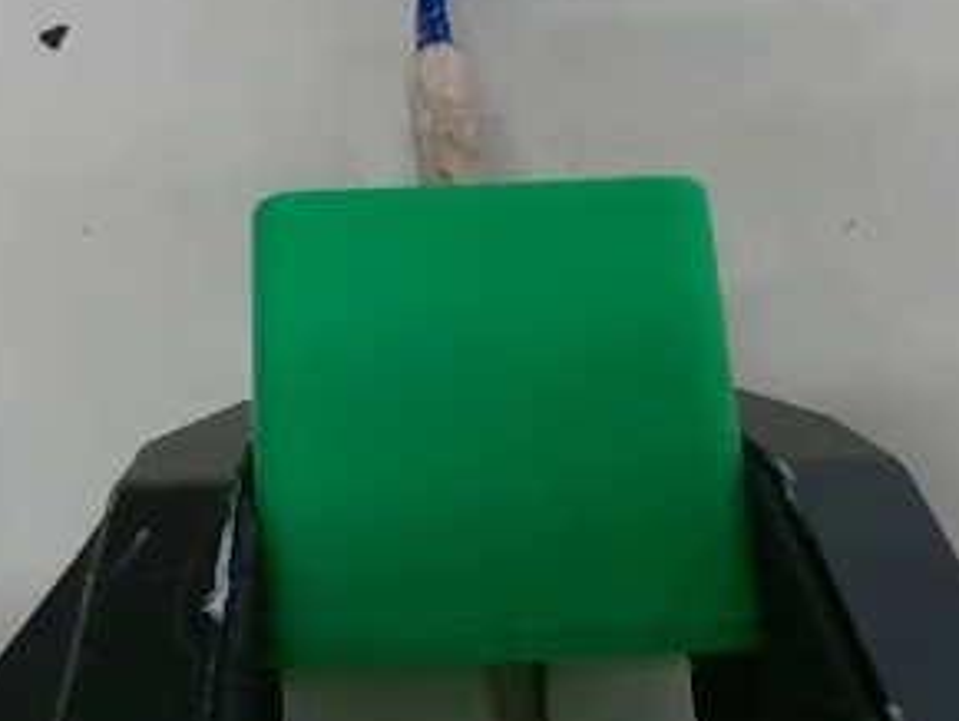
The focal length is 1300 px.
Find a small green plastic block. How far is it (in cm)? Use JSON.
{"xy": [497, 461], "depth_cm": 7.5}
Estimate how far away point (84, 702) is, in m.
0.06
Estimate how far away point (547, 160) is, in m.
0.11
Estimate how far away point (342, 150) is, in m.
0.11
